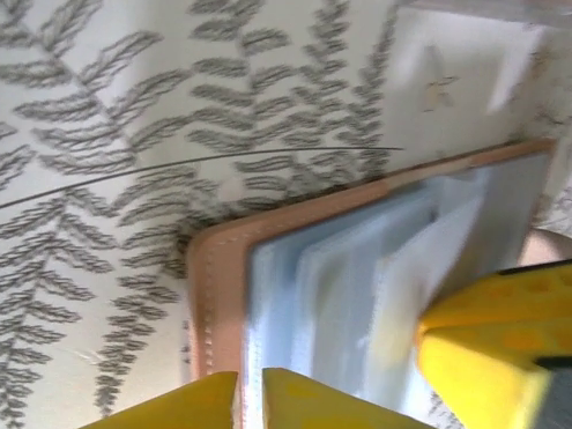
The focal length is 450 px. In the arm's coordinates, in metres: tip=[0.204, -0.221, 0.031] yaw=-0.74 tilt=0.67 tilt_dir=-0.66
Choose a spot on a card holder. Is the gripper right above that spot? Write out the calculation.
Card holder: at (216, 260)
Spot straight below the gripper: (212, 357)
Gap right in the image ≈ 0.002 m
Gap up in the image ≈ 0.025 m
Image right, in the arm's axes = (cos(yaw), sin(yaw)) = (cos(-0.74), sin(-0.74)) = (0.738, -0.674)
Image up, in the arm's axes = (-sin(yaw), cos(yaw)) = (0.674, 0.738)
Move = gap right × image right + gap up × image up = 0.002 × (0.738, -0.674) + 0.025 × (0.674, 0.738) = (0.018, 0.017) m
Target = tip + move = (0.204, -0.221) + (0.018, 0.017) = (0.222, -0.204) m
Length of the move = √(0.018² + 0.017²) = 0.025 m
Lined up (within 0.02 m)? 0.025 ≥ 0.02, so no
